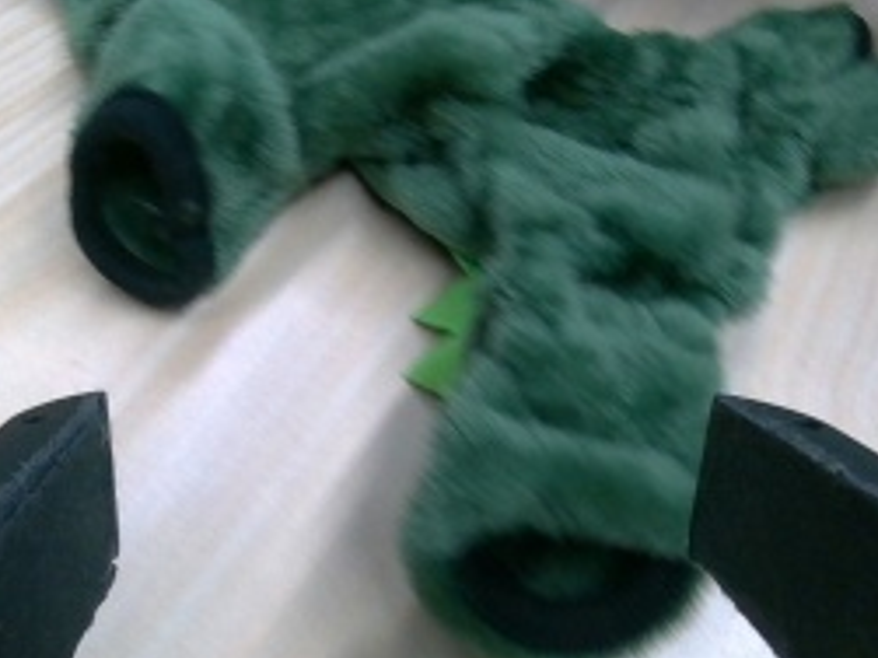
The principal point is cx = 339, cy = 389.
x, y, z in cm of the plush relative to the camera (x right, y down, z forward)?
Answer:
[6.2, -5.6, 18.1]
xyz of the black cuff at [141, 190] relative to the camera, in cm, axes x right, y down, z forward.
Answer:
[-4.4, -4.4, 16.9]
